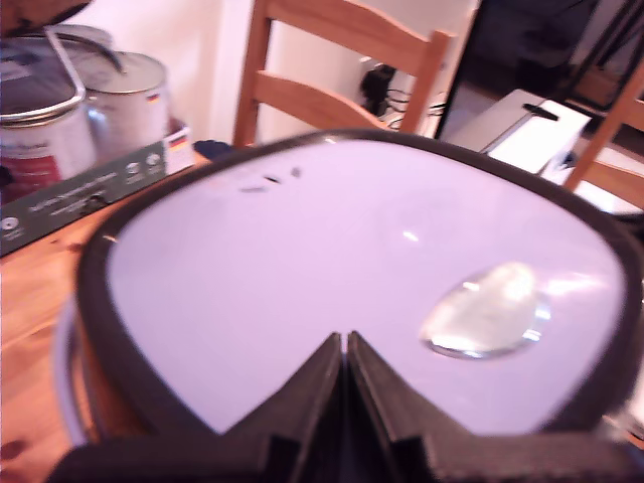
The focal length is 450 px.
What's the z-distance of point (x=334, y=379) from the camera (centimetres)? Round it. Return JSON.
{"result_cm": 10}
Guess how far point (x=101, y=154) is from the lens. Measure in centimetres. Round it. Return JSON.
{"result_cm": 49}
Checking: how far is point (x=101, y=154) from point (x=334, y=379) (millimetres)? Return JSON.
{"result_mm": 470}
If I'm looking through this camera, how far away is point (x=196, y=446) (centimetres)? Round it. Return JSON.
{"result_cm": 6}
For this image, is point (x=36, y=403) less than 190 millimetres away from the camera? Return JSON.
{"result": false}
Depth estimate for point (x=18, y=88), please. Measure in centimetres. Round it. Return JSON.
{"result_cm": 42}
